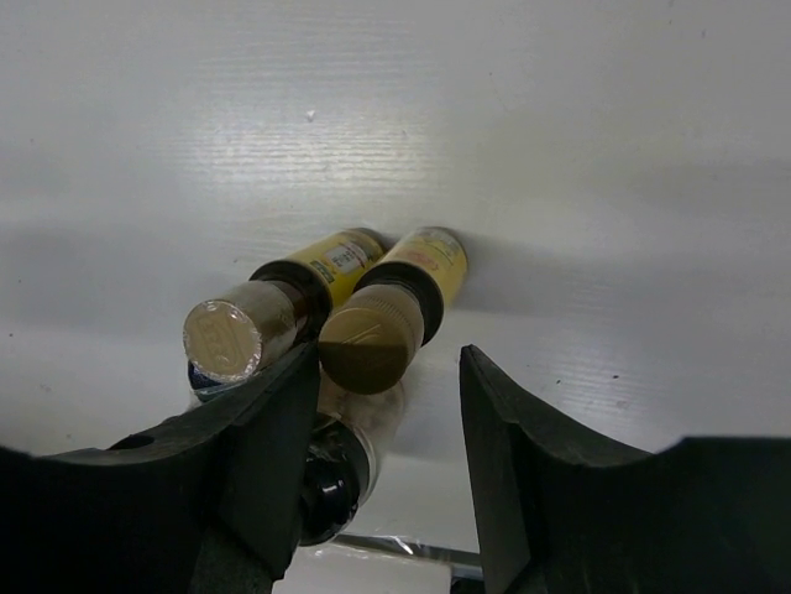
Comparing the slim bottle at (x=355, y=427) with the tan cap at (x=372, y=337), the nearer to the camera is the tan cap.
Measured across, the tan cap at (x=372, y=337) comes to 2.8 cm.
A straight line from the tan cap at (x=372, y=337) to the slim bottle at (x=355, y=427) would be 9.0 cm long.
